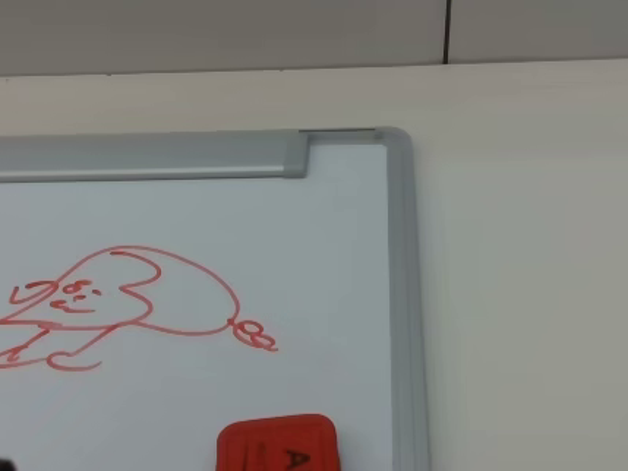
Give me the depth of the point at [18, 316]. (in inches) 19.8 inches
Find out if the point at [549, 189] is farther than 9.8 inches from the camera yes
Give the depth of the point at [549, 304] relative to the camera. (in inches) 18.9 inches
Which of the point at [324, 27] or the point at [75, 236] is the shorter distance from the camera? the point at [75, 236]
